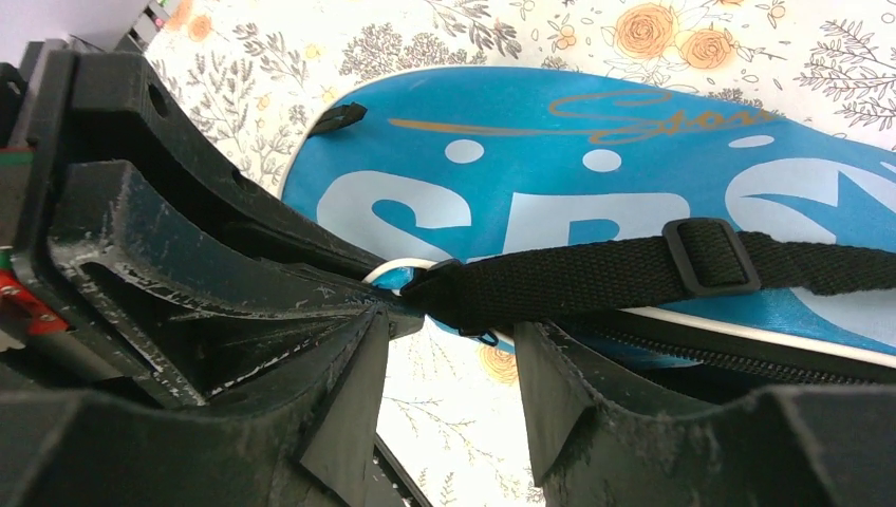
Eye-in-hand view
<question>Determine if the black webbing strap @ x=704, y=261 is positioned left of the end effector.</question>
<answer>no</answer>
